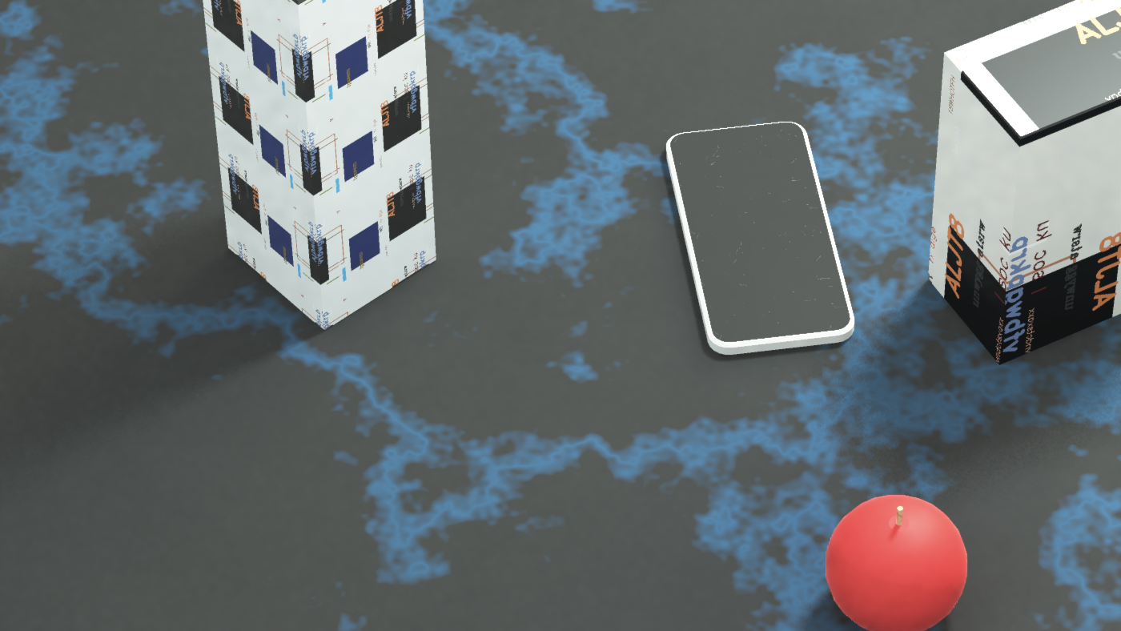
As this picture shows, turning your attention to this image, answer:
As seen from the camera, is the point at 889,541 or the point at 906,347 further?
the point at 906,347

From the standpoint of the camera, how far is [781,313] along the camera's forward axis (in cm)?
202.9

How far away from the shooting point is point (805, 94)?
2142 millimetres

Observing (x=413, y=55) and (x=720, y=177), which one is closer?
(x=413, y=55)

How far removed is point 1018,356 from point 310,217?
0.340m

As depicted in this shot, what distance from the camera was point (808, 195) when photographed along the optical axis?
6.831 feet

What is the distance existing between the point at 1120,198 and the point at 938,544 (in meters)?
0.207

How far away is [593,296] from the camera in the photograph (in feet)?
6.725

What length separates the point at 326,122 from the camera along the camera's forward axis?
194.4 cm

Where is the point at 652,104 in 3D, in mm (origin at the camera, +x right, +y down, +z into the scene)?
(46, -106, 2139)

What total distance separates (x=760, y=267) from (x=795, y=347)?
0.048m

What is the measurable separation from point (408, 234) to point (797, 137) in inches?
8.18

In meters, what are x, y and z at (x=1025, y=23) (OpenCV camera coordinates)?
(0.212, -0.133, 1.955)

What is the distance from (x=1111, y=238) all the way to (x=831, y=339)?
14.1 centimetres

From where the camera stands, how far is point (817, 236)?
6.770ft

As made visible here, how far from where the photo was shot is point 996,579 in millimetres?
1928

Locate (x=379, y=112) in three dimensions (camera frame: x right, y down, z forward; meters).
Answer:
(-0.083, -0.093, 1.967)

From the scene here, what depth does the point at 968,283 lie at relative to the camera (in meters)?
2.013

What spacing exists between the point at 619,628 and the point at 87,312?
1.049ft

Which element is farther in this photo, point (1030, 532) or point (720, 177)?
point (720, 177)

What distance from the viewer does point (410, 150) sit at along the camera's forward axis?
2001 millimetres
